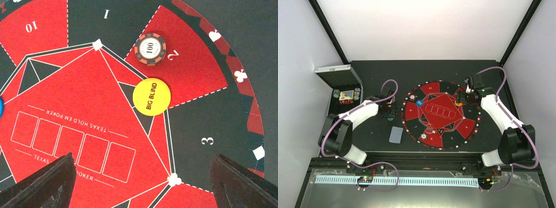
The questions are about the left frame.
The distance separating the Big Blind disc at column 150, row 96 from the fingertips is 0.130 metres.
